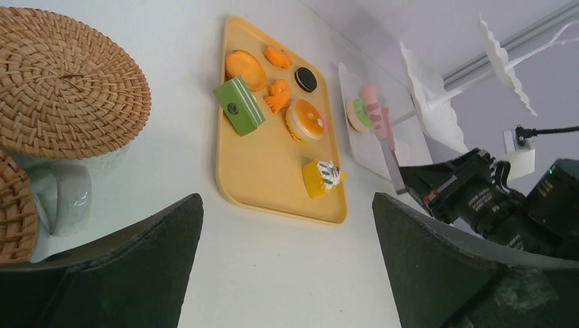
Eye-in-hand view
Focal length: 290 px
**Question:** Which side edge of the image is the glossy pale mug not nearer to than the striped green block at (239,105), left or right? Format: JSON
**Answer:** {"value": "right"}

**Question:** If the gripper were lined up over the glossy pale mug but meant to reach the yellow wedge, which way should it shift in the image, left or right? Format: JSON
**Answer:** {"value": "right"}

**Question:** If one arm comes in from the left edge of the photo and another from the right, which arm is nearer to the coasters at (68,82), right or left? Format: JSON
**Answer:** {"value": "left"}

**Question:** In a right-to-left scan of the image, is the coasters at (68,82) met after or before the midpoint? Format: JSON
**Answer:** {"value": "after"}

